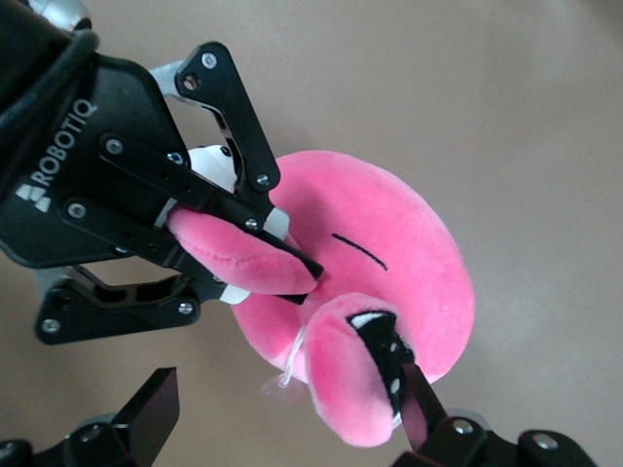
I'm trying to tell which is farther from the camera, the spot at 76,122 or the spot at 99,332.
The spot at 99,332

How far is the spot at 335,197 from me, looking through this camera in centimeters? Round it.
Approximately 18 centimetres

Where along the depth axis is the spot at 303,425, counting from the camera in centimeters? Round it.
Approximately 57 centimetres

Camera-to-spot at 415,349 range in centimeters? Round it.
Approximately 17 centimetres

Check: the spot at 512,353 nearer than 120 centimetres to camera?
Yes

